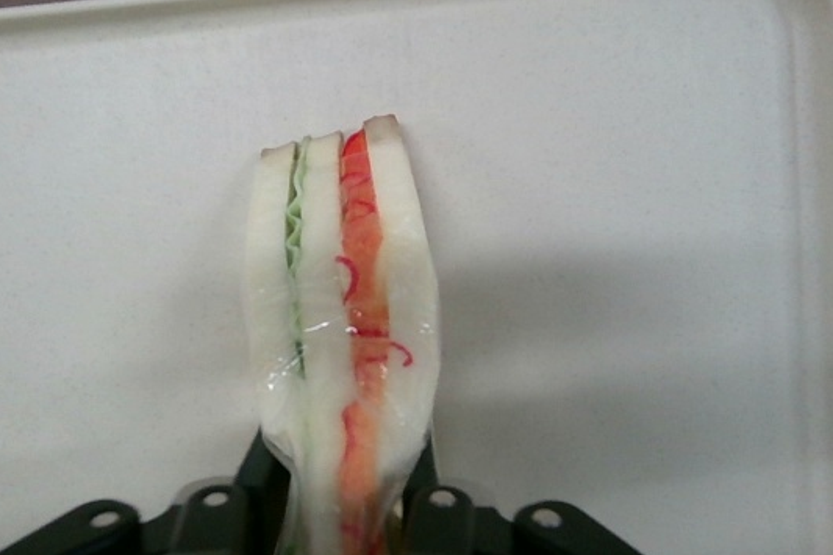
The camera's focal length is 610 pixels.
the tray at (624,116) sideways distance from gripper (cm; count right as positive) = 9.3
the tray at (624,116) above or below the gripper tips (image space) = above
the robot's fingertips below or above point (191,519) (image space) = above
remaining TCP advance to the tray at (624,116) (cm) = 6.2
